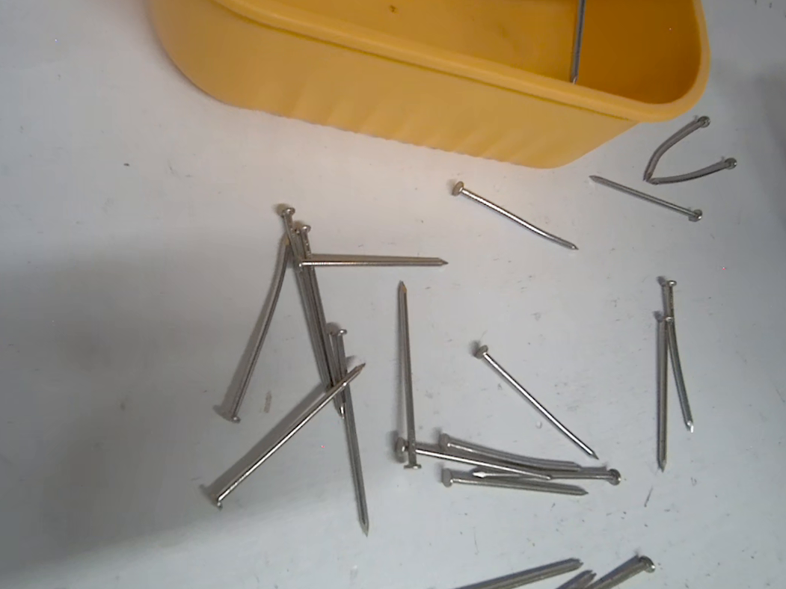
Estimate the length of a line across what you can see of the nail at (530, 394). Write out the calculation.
Real span ~ 7.5 cm
Edge pixels: (478, 348), (597, 455)
Span in pixels = sqrt((597 - 478)**2 + (455 - 348)**2) = 160 px
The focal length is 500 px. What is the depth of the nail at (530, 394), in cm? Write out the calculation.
Depth = focal length * real span / span in pixels = 500 * 7.5 / 160 = 23.4 cm
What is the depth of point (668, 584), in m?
0.232
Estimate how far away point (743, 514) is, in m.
0.256
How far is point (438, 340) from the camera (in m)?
0.221
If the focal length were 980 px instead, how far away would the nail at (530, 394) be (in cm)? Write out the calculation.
Depth = focal length * real span / span in pixels = 980 * 7.5 / 160 = 45.9 cm
